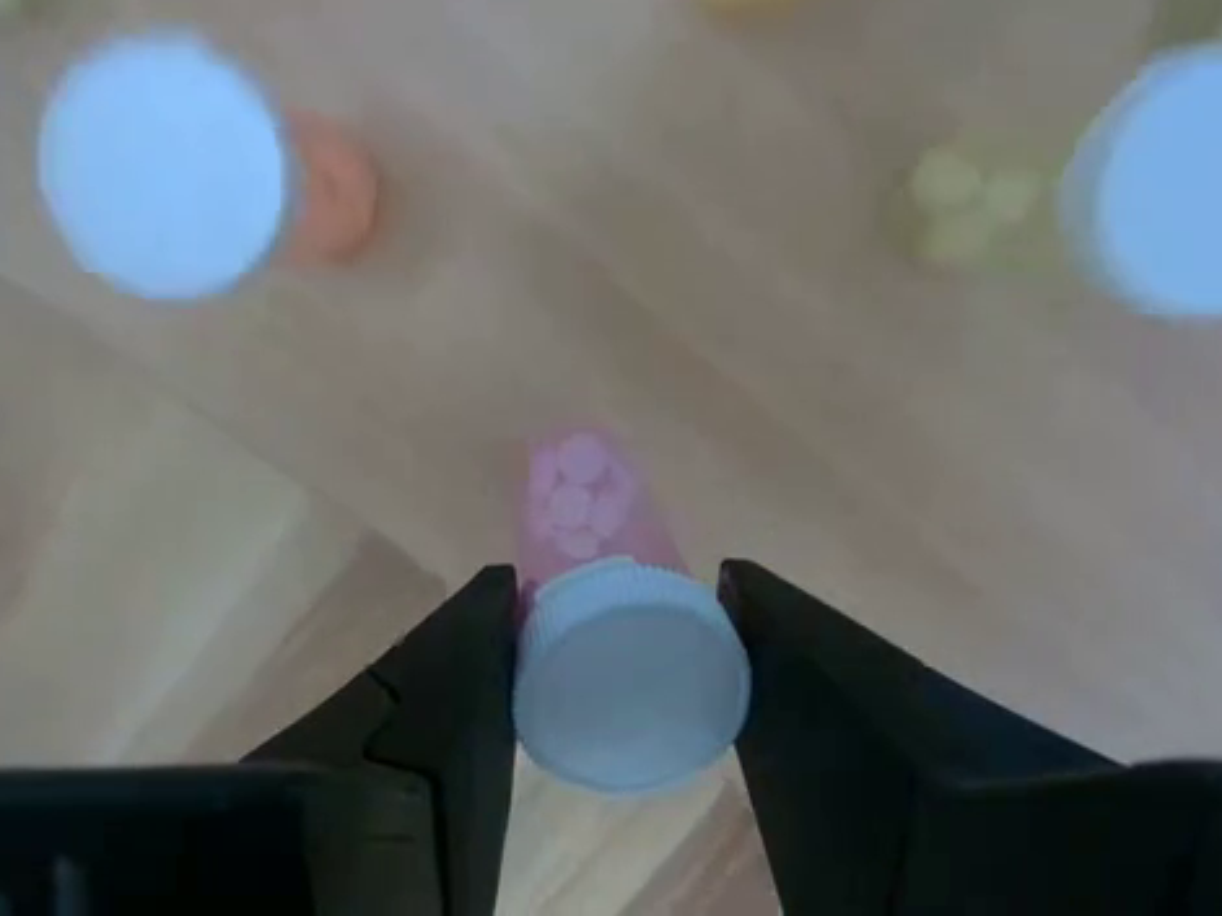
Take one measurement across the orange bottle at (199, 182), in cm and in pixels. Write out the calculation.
Physical size ≈ 2.6 cm
Edge pixels: (130, 291), (261, 86)
Size in pixels = √((261 − 130)² + (291 − 86)²) = 243 px
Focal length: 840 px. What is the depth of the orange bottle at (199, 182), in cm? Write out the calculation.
Distance = focal length × physical size ÷ size in pixels = 840 × 2.6 ÷ 243 = 9.0 cm
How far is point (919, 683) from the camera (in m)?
0.071
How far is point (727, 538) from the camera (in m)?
0.162
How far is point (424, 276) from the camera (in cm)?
15.1
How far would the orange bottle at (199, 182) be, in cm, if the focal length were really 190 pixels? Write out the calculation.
Distance = focal length × physical size ÷ size in pixels = 190 × 2.6 ÷ 243 = 2.0 cm
